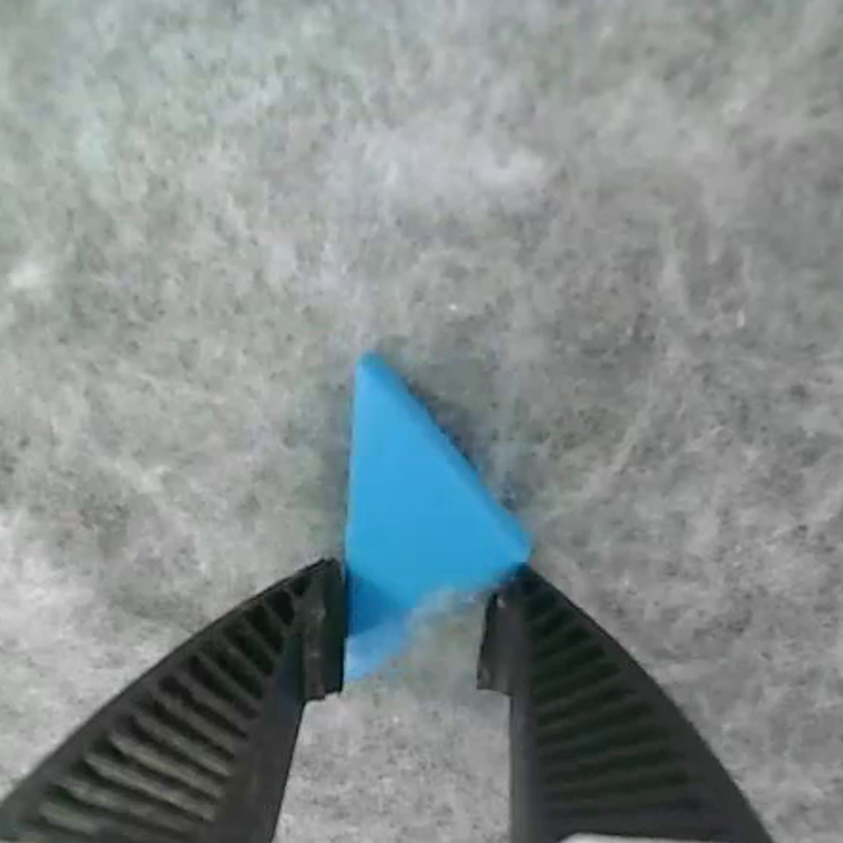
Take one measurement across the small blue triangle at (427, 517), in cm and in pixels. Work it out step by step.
Real size ≈ 2.3 cm
Opposite edges: (346, 517), (515, 517)
Apparent size = 515 − 346 = 169 px
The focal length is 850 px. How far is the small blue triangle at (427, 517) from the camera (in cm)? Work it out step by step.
Distance = focal length × real size / apparent size = 850 × 2.3 / 169 = 11.6 cm
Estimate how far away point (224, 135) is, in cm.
10.8
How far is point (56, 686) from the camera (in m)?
0.130
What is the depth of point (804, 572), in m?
0.124
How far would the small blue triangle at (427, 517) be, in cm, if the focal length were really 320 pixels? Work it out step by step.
Distance = focal length × real size / apparent size = 320 × 2.3 / 169 = 4.4 cm
